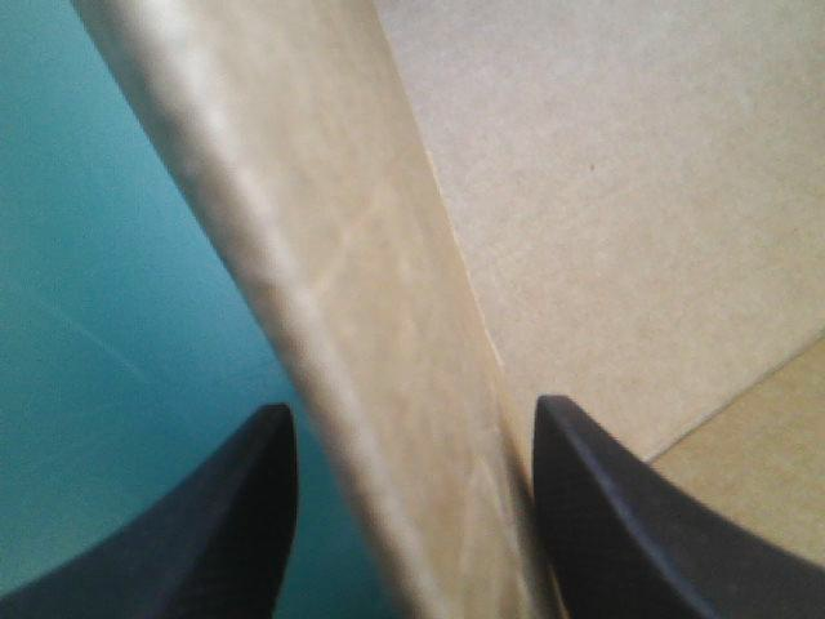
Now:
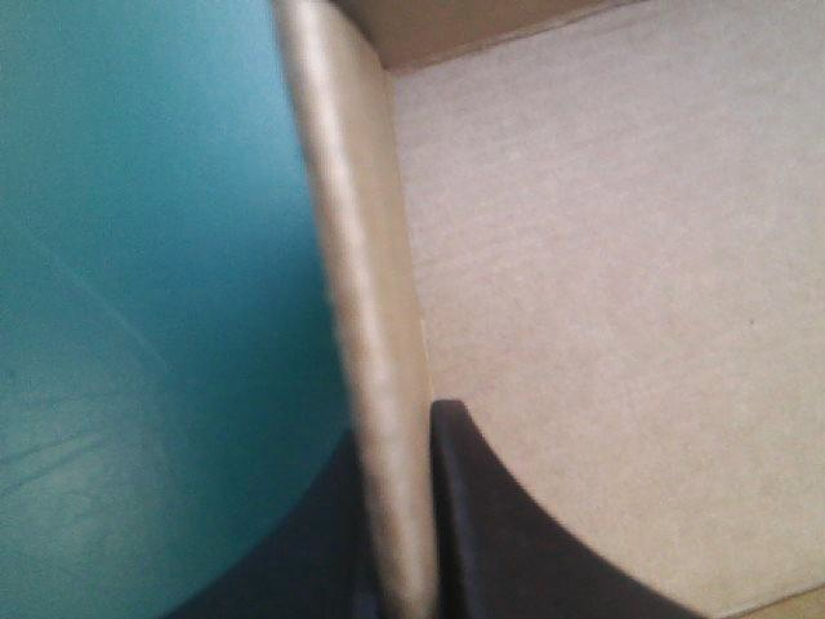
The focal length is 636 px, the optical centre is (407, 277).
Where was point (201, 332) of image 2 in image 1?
[170, 351]
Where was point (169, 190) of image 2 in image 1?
[140, 260]
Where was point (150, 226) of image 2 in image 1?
[129, 285]
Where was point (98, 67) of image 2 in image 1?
[89, 192]
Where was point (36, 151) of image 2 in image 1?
[52, 249]
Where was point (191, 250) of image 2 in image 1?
[158, 297]
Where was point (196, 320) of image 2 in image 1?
[166, 344]
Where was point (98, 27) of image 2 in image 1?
[87, 168]
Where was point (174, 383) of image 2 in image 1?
[154, 389]
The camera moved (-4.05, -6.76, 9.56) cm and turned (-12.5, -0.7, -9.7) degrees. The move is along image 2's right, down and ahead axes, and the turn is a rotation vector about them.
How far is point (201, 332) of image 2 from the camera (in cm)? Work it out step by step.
In image 1: (170, 351)
Lens distortion: small
Without the rotation = (170, 351) rotated by (12.5, 0.7, 9.7) degrees = (180, 172)
Shift in y = 172 - 332 = -160 px
Pixels from centre = 172 - 277 = -105 px
Depth = (focal length · move down - pixels from centre · move ahead) / shift = (636 · (-6.76) - (-105) · 9.56) / (-160) = (-4299.36 - (-1003.8)) / (-160) = -3295.56 / (-160) = 20.6 cm
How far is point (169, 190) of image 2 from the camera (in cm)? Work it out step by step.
In image 1: (140, 260)
Lens distortion: small
Without the rotation = (140, 260) rotated by (12.5, 0.7, 9.7) degrees = (158, 73)
Shift in y = 73 - 190 = -117 px
Pixels from centre = 73 - 277 = -204 px
Depth = (focal length · move down - pixels from centre · move ahead) / shift = (636 · (-6.76) - (-204) · 9.56) / (-117) = (-4299.36 - (-1950.24)) / (-117) = -2349.12 / (-117) = 20.1 cm
